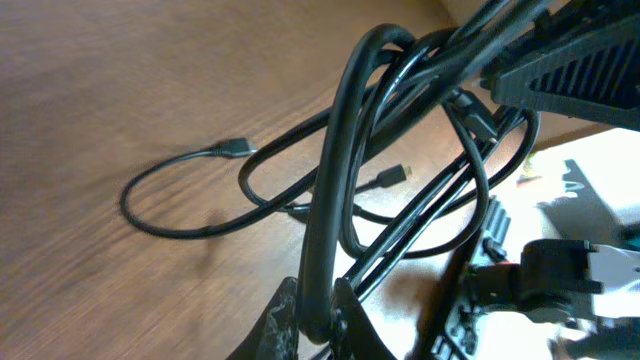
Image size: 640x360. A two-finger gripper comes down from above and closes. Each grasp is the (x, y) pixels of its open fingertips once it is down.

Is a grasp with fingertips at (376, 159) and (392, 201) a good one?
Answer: Yes

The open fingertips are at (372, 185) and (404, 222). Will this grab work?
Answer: No

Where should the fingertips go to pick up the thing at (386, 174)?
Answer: [[373, 167], [385, 196]]

